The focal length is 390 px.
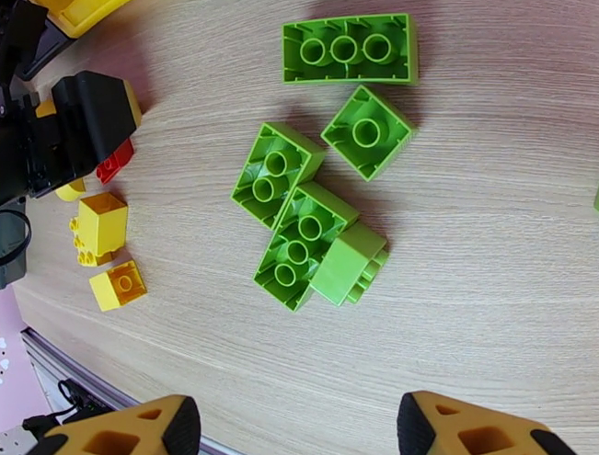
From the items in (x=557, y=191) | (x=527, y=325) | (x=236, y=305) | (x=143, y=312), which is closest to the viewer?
(x=557, y=191)

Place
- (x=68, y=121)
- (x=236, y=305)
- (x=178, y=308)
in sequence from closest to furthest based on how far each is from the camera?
(x=68, y=121) → (x=236, y=305) → (x=178, y=308)

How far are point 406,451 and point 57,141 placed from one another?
22.6 centimetres

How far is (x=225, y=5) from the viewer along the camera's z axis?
0.208m

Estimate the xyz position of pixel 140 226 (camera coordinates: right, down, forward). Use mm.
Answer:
(-128, 0, 294)

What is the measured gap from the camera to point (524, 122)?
151 mm

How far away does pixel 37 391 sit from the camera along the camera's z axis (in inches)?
24.45

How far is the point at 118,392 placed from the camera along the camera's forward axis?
0.411m

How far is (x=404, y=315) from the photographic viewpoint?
20.5cm

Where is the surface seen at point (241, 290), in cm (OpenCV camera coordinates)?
(-3.9, 4.2, 25.6)

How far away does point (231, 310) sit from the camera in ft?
0.872

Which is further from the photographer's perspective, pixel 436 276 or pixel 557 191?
pixel 436 276

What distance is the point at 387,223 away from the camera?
0.197 meters

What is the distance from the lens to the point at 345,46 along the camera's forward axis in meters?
0.167

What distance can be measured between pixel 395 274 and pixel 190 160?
0.150 metres

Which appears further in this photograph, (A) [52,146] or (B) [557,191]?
(A) [52,146]

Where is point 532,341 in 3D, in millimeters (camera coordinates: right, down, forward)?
(125, 61, 171)

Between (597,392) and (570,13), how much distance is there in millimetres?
205

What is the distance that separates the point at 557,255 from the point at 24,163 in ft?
0.986

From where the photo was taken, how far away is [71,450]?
0.056 meters

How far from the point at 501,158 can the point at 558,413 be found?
15.6cm

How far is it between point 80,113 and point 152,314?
0.617 feet

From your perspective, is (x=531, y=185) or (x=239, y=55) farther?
(x=239, y=55)
